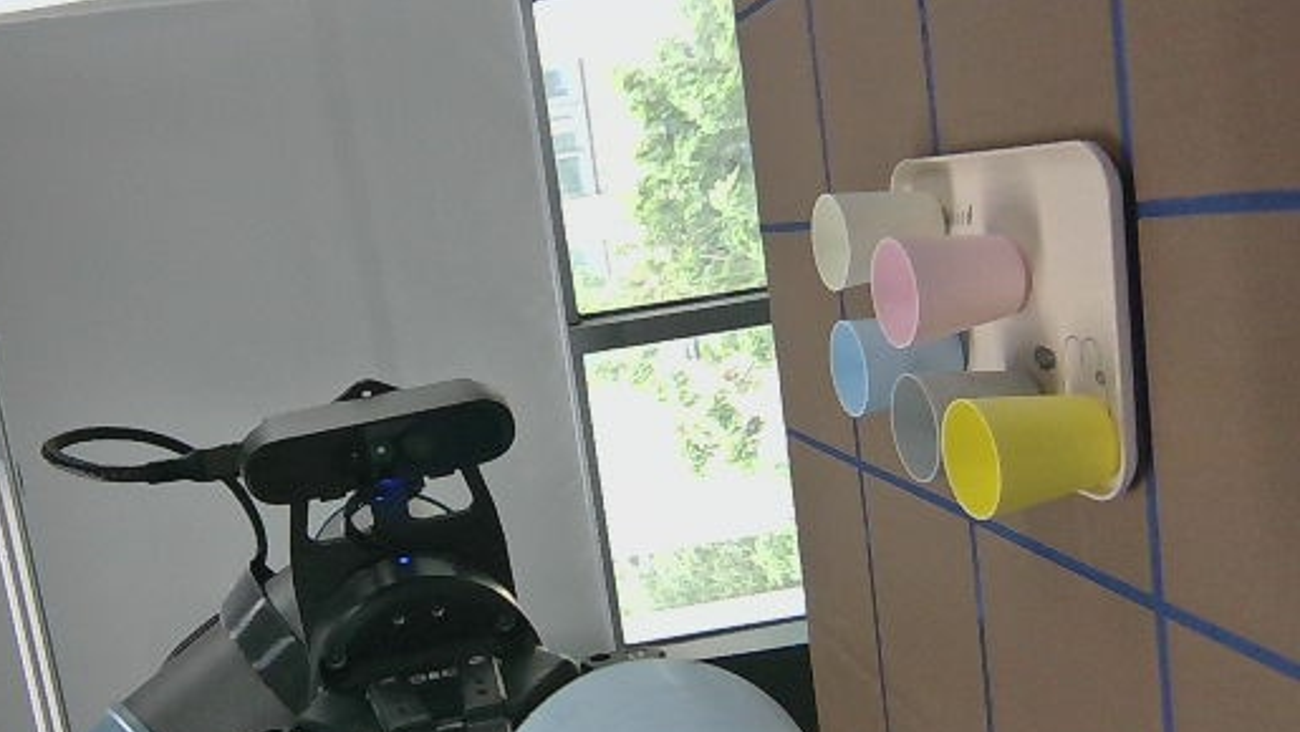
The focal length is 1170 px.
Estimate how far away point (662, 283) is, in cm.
265.8
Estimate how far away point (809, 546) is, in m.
1.388
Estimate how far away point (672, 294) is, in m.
2.665
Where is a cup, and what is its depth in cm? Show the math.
Pixel: (937, 286)
Edges: (948, 238), (952, 332)
Size in the image = √((952 − 948)² + (332 − 238)²) = 94 px
Physical size ≈ 6.3 cm
Distance = focal length × physical size / size in the image = 1170 × 6.3 / 94 = 78.4 cm
